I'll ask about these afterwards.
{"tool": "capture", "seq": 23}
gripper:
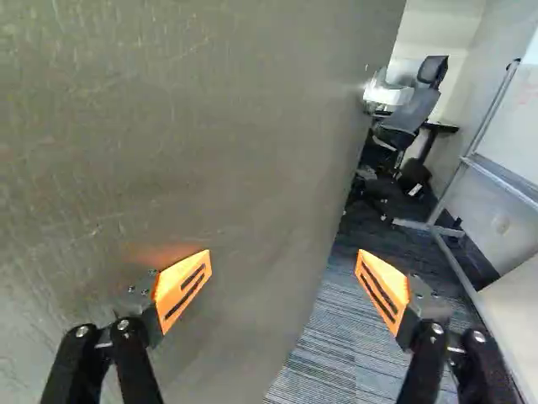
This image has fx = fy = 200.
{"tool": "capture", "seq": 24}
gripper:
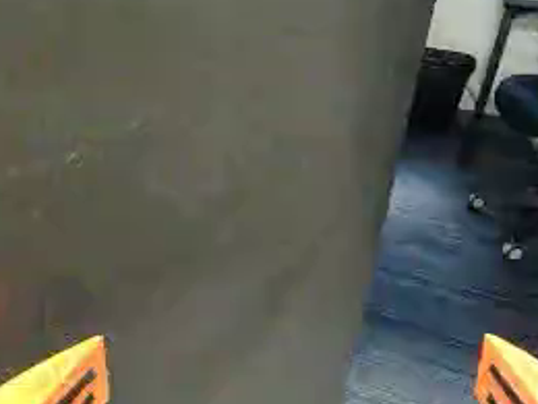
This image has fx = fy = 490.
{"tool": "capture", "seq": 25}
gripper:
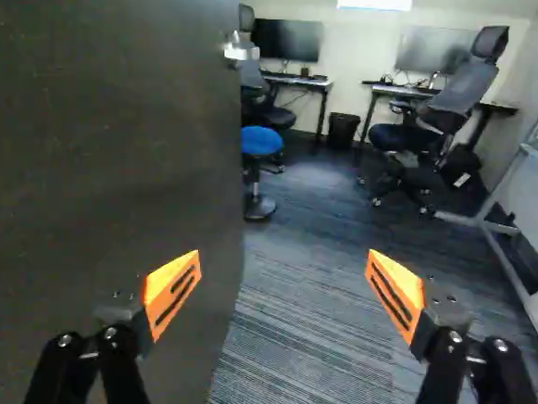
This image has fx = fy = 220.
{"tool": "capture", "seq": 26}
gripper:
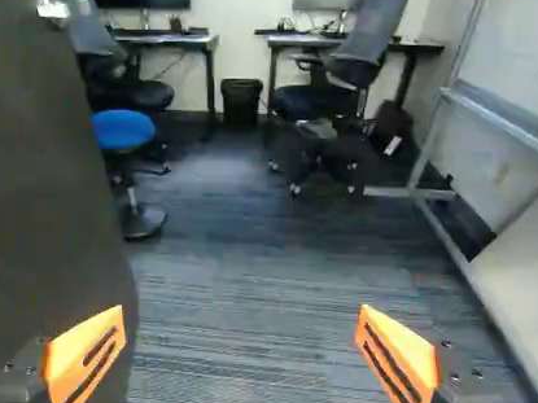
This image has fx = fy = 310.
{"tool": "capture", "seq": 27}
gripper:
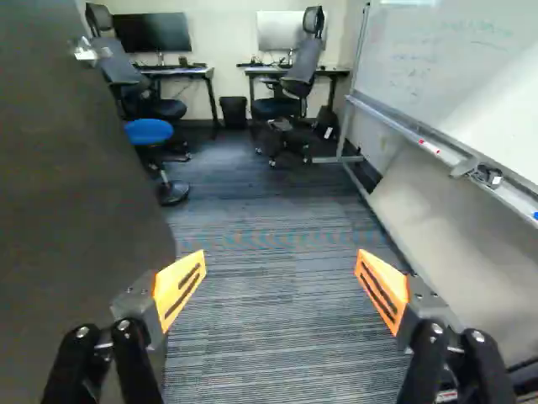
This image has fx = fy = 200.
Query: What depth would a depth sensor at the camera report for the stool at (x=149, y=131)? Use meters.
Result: 1.28 m
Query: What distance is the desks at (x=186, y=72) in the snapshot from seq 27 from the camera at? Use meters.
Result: 2.18 m
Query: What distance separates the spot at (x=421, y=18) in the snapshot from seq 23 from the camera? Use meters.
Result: 1.99 m
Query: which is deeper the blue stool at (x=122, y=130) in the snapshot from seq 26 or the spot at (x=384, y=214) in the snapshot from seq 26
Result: The spot at (x=384, y=214) in the snapshot from seq 26
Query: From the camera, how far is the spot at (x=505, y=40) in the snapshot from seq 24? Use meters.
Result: 2.57 m
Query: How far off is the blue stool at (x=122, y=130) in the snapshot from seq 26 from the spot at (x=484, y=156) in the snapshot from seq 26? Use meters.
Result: 1.84 m
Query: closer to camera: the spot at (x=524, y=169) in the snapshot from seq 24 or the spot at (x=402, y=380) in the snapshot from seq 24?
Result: The spot at (x=402, y=380) in the snapshot from seq 24
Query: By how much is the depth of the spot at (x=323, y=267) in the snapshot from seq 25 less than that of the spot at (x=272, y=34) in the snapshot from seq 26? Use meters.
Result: 1.45 m
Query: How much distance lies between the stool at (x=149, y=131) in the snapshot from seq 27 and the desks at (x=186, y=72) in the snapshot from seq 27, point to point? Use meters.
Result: 1.37 m
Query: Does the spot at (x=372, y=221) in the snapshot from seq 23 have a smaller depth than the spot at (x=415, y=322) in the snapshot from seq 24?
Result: No
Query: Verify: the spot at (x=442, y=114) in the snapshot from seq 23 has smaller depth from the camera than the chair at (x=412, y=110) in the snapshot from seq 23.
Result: No
